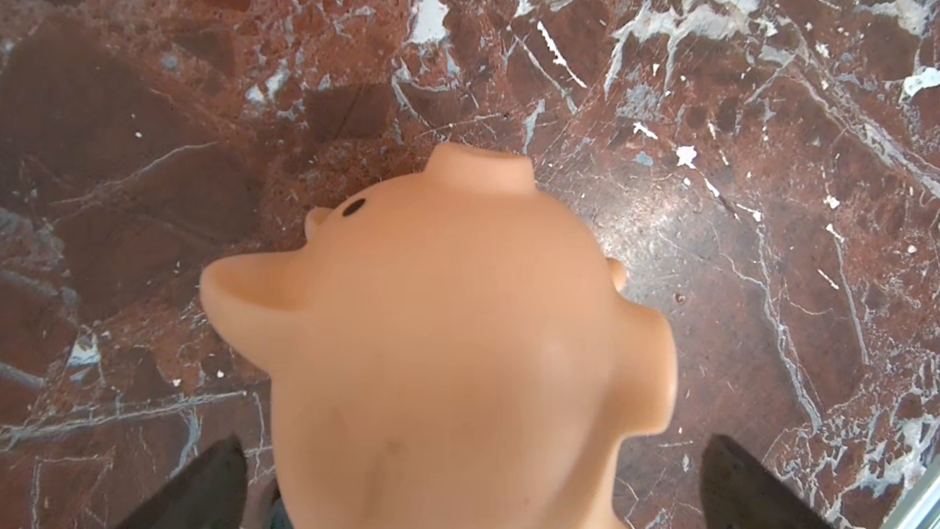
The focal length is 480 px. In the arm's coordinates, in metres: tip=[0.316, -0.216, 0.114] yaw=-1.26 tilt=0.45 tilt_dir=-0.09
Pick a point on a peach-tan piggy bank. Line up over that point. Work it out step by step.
Peach-tan piggy bank: pixel (452, 344)
Where the gripper would land: (466, 450)
Offset right in the image ≈ -0.003 m
Offset up in the image ≈ 0.020 m
Image right, in the arm's axes = (cos(yaw), sin(yaw)) = (cos(-1.26), sin(-1.26)) = (0.306, -0.952)
Image up, in the arm's axes = (-sin(yaw), cos(yaw)) = (0.952, 0.306)
Move = offset right × image right + offset up × image up = -0.003 × (0.306, -0.952) + 0.020 × (0.952, 0.306) = (0.018, 0.009) m
Goal = tip + move = (0.316, -0.216) + (0.018, 0.009) = (0.334, -0.207) m
Distance to move = √(0.018² + 0.009²) = 0.02012 m
Lined up before moving (within 0.02 m)? 0.02012 ≥ 0.02, so no
